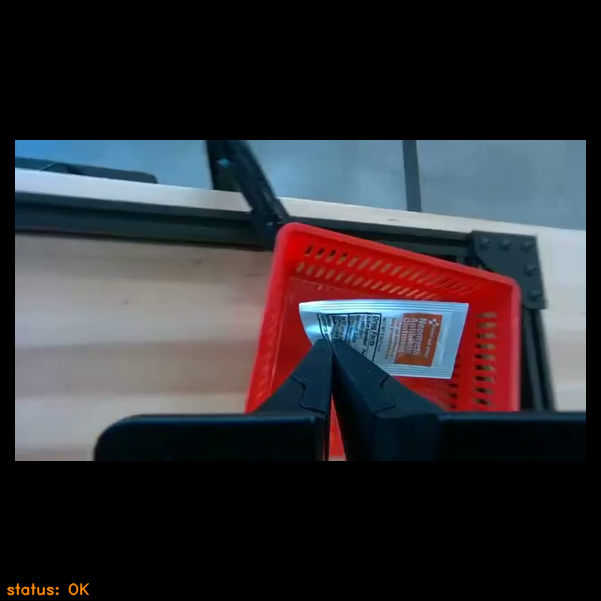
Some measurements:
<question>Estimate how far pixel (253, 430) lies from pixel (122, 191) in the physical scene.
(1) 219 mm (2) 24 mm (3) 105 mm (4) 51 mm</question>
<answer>1</answer>
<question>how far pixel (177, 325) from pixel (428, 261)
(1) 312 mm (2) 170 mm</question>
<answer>2</answer>
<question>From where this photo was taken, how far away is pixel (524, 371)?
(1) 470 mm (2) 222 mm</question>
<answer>2</answer>
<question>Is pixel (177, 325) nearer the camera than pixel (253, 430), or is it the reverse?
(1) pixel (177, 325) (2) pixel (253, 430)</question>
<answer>2</answer>
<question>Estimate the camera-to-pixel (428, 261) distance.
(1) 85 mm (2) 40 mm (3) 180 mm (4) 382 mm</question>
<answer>3</answer>
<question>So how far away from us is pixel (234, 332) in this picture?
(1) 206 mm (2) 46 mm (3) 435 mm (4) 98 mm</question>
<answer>1</answer>
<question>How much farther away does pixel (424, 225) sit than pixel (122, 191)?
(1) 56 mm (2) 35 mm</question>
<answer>2</answer>
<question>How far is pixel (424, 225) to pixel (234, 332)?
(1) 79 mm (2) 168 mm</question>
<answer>2</answer>
